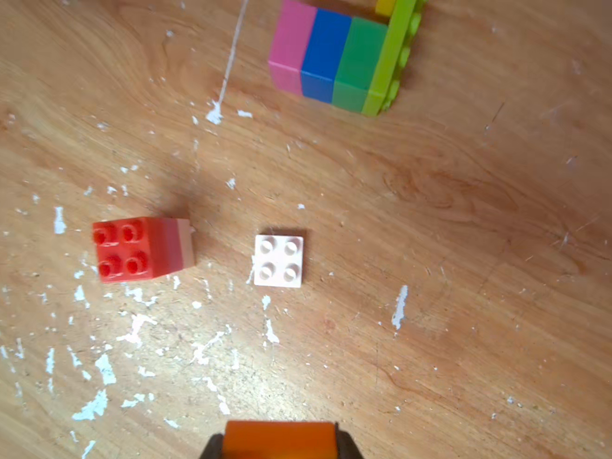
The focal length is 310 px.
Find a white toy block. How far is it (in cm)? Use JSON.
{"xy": [278, 250], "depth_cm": 20.7}
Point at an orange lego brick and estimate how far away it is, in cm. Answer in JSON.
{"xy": [278, 456], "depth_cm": 8.4}
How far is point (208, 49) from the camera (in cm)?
20.9
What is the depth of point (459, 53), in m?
0.189
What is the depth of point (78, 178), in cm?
23.2
